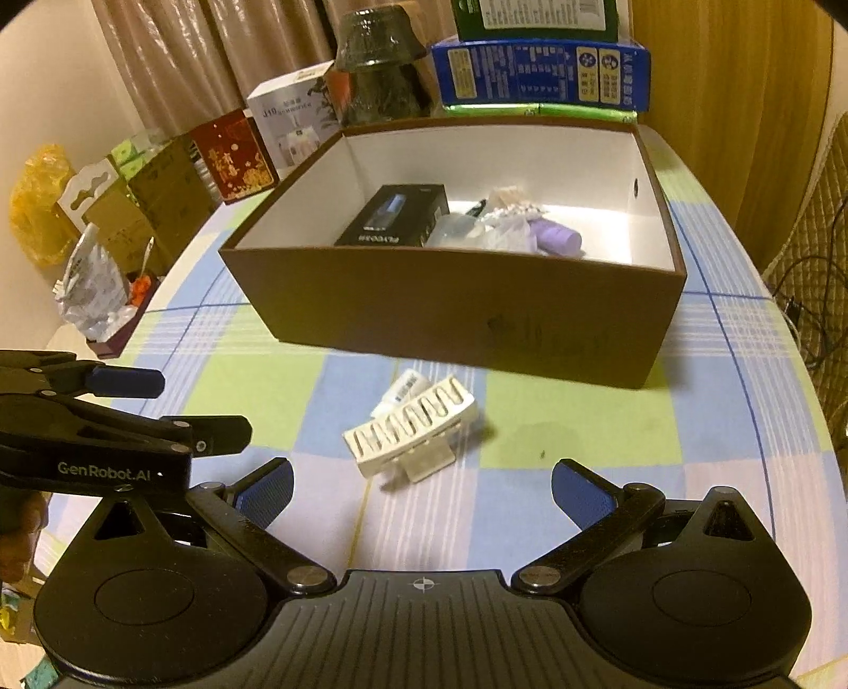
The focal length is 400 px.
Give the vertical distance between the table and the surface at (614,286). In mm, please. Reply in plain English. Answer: Its height is 101 millimeters.
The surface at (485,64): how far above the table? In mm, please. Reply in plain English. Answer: Its height is 156 millimeters.
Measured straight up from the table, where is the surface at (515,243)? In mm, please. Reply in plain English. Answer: Its height is 38 millimeters.
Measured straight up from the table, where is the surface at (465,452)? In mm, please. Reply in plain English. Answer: It's 0 millimeters up.
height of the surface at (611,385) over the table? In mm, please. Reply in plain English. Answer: Its height is 0 millimeters.
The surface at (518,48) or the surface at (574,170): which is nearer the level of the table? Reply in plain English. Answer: It's the surface at (574,170).
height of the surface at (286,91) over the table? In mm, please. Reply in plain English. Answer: Its height is 173 millimeters.
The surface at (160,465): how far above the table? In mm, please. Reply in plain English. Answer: It's 180 millimeters up.
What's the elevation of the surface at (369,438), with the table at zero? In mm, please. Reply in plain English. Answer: Its height is 45 millimeters.
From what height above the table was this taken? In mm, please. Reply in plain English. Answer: The camera is at 256 millimeters.
